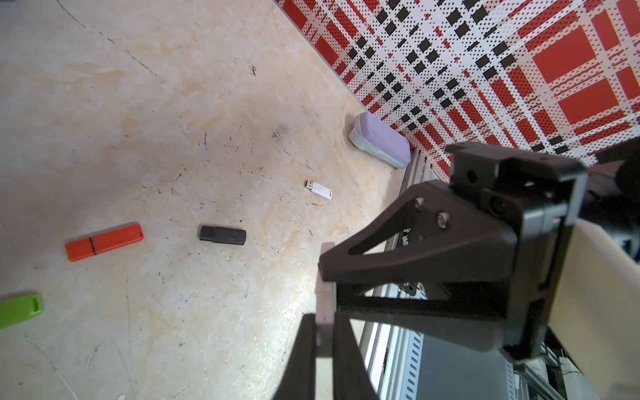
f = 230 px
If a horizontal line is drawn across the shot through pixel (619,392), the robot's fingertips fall above it.
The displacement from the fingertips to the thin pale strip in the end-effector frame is 1 mm to the right, 6 mm up and 5 mm forward.
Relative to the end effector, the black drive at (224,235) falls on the left.
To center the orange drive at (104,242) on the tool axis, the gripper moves 215 mm to the left and 48 mm down.
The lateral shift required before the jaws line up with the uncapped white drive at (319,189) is 7 mm to the left.
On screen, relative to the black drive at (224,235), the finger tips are lower.
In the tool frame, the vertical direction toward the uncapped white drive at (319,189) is down.
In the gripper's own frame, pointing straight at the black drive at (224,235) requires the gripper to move down.
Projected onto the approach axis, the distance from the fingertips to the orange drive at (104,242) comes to 116 mm.
